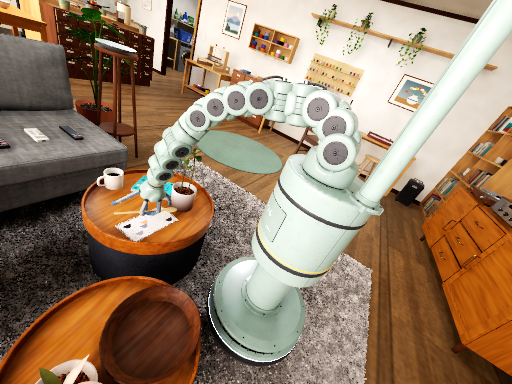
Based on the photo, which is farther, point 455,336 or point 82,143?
point 455,336

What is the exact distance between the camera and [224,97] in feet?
1.843

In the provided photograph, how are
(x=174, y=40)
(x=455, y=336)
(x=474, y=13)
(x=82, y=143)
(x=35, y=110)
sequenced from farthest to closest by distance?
(x=174, y=40) > (x=474, y=13) > (x=455, y=336) > (x=35, y=110) > (x=82, y=143)

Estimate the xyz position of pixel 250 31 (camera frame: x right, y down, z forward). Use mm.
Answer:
(-106, -3106, 4083)

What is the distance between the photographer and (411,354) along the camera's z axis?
1245mm

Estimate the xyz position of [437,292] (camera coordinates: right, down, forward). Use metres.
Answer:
(1.559, 0.863, 1.813)

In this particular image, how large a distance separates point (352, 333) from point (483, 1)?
366.3 cm

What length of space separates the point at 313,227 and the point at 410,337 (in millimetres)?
1414

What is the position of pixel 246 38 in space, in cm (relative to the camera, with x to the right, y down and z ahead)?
(-18.7, -302.8, 416.2)

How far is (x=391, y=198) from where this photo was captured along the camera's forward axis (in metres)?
3.455

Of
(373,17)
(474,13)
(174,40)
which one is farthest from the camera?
(174,40)

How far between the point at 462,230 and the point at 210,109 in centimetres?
234.9

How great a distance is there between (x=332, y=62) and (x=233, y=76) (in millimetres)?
1797

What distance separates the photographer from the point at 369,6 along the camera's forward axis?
3138 mm

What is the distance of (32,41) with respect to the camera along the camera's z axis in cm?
120.2

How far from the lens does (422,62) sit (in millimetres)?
3046

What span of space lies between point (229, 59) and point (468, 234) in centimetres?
477.3

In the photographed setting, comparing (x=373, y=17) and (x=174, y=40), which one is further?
(x=174, y=40)

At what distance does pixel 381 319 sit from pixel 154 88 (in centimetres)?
494.7

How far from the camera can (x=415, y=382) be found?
111.8 cm

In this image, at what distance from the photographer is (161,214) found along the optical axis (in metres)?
1.020

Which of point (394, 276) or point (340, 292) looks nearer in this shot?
point (340, 292)

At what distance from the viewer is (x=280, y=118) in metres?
0.581
